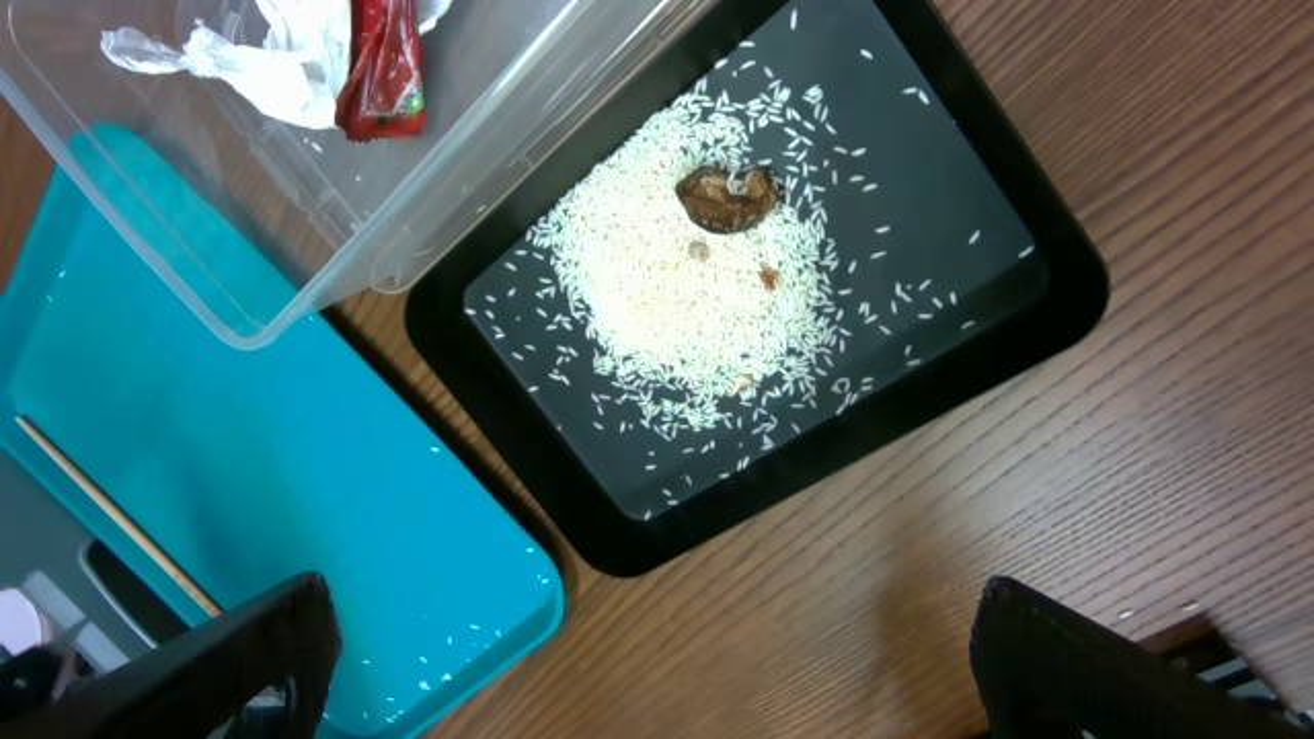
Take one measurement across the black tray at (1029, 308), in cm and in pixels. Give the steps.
Actual size ≈ 28.4 cm
Opposite edges: (496, 442), (997, 105)
Size in pixels = √((997 − 496)² + (442 − 105)²) = 604 px
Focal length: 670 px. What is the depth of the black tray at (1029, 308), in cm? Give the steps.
Depth = focal length × actual size / size in pixels = 670 × 28.4 / 604 = 31.5 cm
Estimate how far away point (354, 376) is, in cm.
40.3
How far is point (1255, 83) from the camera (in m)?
0.244
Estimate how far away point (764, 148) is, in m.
0.298
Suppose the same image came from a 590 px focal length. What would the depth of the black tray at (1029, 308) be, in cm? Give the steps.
Depth = focal length × actual size / size in pixels = 590 × 28.4 / 604 = 27.7 cm
